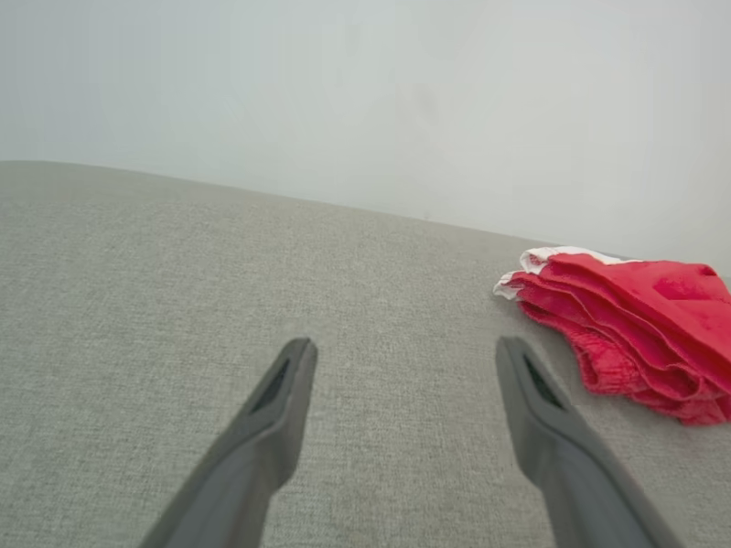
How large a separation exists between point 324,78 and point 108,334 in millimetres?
440

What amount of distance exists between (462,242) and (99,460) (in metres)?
0.304

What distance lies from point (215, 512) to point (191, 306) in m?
0.208

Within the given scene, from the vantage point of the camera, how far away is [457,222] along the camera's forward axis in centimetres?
67.0

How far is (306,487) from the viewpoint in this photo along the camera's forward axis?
17.9 centimetres

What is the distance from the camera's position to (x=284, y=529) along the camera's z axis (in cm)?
16.7

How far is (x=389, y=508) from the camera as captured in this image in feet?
0.584

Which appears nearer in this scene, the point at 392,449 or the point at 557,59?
the point at 392,449

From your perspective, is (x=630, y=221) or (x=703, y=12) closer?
(x=703, y=12)

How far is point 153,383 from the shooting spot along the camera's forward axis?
8.21 inches

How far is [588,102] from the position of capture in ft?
1.918

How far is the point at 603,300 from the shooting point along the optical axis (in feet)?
0.803

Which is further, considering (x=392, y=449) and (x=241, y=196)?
(x=241, y=196)

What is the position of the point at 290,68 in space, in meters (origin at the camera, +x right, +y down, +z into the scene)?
(-0.093, -0.253, 0.560)

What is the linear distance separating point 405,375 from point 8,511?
0.550 feet

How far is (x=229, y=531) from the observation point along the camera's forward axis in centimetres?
6.2

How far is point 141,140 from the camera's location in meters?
0.604

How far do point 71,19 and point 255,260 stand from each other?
1.477ft

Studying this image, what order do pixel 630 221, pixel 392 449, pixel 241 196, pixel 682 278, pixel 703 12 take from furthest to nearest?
pixel 630 221
pixel 703 12
pixel 241 196
pixel 682 278
pixel 392 449

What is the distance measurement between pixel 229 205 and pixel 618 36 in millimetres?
518

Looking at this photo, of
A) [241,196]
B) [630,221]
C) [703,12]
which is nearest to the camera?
[241,196]

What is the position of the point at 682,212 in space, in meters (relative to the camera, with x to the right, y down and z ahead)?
(0.490, -0.096, 0.670)

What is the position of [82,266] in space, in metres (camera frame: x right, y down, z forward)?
(-0.168, -0.005, 0.274)
